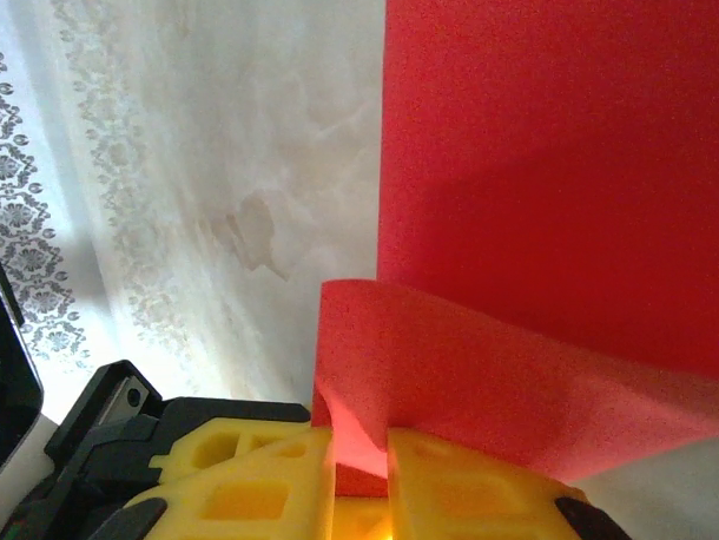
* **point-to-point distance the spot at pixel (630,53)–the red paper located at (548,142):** 1.3 centimeters.
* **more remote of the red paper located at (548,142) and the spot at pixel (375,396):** The spot at pixel (375,396).
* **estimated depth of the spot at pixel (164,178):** 23.5 centimeters.
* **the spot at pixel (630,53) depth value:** 5.3 centimeters.
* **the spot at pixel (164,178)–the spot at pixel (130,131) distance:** 5.8 centimeters.
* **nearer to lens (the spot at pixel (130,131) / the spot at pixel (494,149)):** The spot at pixel (494,149).
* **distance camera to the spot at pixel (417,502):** 6.2 centimeters.
